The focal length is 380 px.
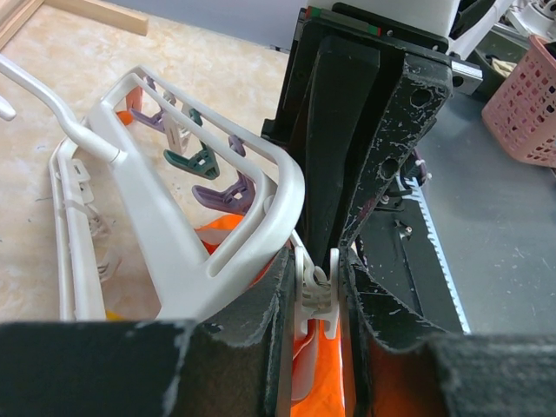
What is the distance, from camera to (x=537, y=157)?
681 millimetres

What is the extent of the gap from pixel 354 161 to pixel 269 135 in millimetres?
63

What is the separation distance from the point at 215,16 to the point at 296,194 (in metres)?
0.64

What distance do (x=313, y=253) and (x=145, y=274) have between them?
24.7 cm

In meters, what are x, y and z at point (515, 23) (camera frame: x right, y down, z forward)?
(0.773, -0.606, 1.137)

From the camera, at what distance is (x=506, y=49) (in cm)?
92.9

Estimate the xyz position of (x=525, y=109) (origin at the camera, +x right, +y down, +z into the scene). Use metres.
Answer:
(0.458, -0.183, 0.647)

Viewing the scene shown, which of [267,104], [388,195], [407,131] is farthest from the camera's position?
[267,104]

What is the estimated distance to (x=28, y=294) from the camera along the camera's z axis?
0.33m

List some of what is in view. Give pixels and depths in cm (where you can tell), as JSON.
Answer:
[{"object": "hanger", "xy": [171, 238]}, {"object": "white clothespin", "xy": [316, 294], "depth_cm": 14.4}]

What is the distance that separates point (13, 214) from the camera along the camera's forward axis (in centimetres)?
36.6

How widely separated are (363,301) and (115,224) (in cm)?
34.9

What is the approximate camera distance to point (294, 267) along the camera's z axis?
0.465ft

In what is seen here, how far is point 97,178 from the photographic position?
41.5 cm

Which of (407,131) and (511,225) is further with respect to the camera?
(511,225)

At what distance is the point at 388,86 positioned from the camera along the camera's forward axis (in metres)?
0.14

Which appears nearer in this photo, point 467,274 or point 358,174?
point 358,174

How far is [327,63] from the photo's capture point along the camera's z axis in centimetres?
13.6
